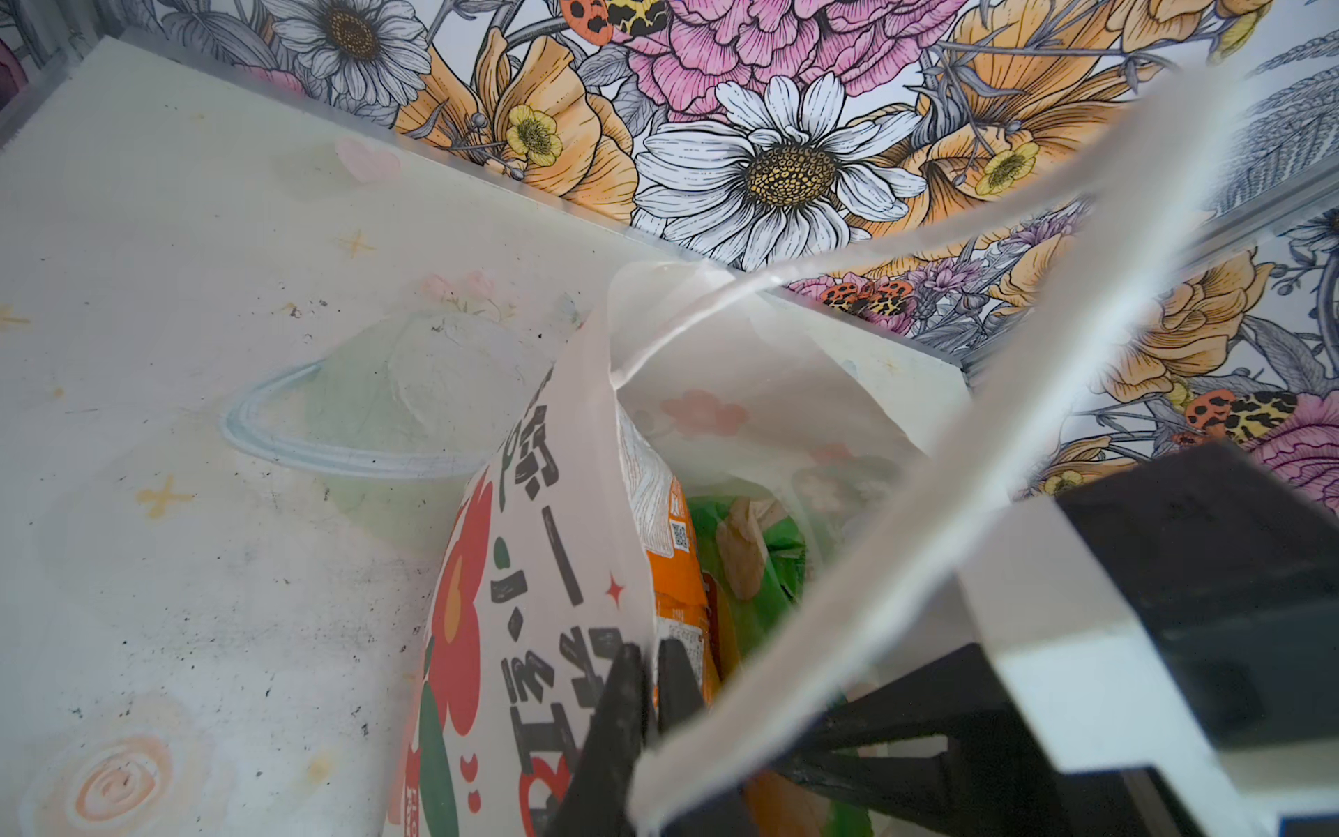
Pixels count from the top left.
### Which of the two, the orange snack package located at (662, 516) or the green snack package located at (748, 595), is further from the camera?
green snack package

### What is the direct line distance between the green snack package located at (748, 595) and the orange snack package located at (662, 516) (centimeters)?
7.4

